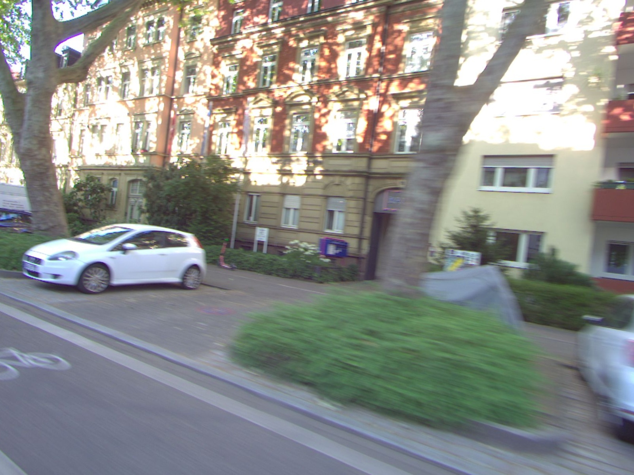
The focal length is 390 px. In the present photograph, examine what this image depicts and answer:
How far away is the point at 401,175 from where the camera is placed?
1684cm

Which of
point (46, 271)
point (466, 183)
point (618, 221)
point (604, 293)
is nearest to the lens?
point (46, 271)

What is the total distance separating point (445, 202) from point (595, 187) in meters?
10.8

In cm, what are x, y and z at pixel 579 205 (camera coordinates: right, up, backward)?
(907, 105, -1385)

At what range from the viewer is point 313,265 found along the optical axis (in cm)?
1489

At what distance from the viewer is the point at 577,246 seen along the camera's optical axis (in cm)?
1376

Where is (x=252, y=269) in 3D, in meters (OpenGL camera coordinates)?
(-2.66, -1.27, -16.00)

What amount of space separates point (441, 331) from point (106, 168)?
89.8 feet

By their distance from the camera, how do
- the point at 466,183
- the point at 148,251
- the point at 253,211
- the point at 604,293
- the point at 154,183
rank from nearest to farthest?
the point at 148,251 → the point at 604,293 → the point at 466,183 → the point at 154,183 → the point at 253,211

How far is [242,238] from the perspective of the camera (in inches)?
815

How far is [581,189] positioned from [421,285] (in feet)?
37.4

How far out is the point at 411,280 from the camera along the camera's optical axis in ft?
18.4

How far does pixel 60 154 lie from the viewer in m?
31.2

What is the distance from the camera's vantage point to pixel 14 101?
10011mm

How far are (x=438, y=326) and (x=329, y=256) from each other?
11.5 meters

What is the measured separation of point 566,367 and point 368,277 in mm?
11415

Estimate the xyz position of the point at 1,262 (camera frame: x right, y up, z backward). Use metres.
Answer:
(-7.09, -0.53, -8.58)

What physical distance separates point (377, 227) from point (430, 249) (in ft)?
41.9

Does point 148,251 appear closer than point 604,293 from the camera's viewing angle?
Yes

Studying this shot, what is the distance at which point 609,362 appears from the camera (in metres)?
4.55

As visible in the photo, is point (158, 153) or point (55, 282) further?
point (158, 153)

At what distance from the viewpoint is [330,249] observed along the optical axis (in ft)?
50.4
